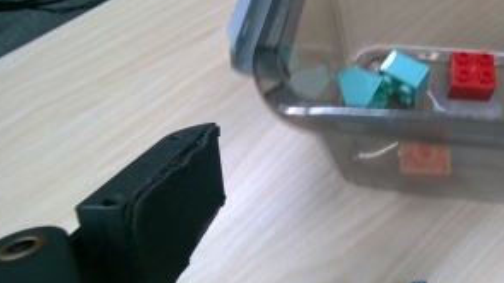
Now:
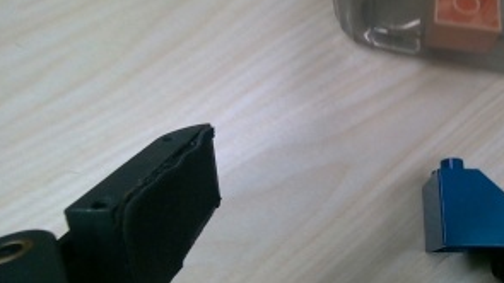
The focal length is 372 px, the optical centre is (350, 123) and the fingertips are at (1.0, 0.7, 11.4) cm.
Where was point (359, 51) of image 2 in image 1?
[350, 185]
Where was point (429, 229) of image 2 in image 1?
out of view
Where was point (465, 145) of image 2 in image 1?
[434, 258]
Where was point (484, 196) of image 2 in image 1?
out of view
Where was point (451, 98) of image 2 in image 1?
[423, 218]
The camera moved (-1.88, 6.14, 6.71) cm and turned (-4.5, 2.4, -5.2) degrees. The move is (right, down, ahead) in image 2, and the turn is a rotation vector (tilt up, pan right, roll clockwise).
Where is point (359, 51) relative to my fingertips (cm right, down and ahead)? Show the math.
In image 1: (350, 185)
Lens distortion: small
Without the rotation = (350, 185) rotated by (4.5, -2.4, 5.2) degrees = (330, 154)
Disparity in y = 154 - 51 = 103 px
Pixels from centre = 154 - 123 = 31 px
Depth = (focal length * move down - pixels from centre * move ahead) / disparity = (372 * 6.14 - 31 * 6.71) / 103 = (2284.08 - 208.01) / 103 = 2076.07 / 103 = 20.2 cm
Right of the camera = (x - centre x) * depth / focal length = (359 - 350) * 20.2 / 372 = 0.5 cm
Down from the camera = (y - centre y) * depth / focal length = (51 - 123) * 20.2 / 372 = -3.9 cm
Offset = (right, down, depth) - fingertips = (0.5, -3.9, 20.2) - (1.0, 0.7, 11.4) = (-0.5, -4.6, 8.8) cm
Between the fingers? no
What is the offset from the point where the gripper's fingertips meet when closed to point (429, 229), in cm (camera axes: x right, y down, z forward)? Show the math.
In image 1: out of view, so can't triangulate
Depth by eye ~ 15.4 cm
Right of the camera = (x - centre x) * depth / focal length = (429 - 350) * 15.4 / 372 = 3.3 cm
Down from the camera = (y - centre y) * depth / focal length = (229 - 123) * 15.4 / 372 = 4.4 cm
Offset = (right, down, depth) - fingertips = (3.3, 4.4, 15.4) - (1.0, 0.7, 11.4) = (2.3, 3.7, 4.0) cm
Between the fingers? no
